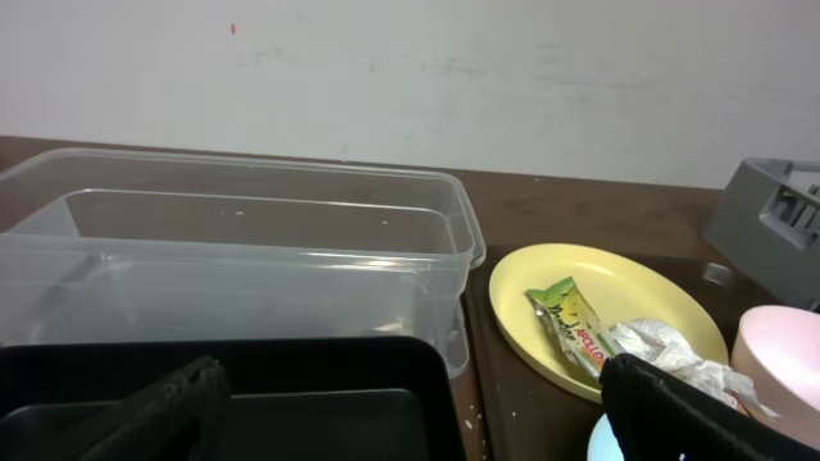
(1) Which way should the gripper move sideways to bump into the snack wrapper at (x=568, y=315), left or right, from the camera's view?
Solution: right
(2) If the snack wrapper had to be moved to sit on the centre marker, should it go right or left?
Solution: left
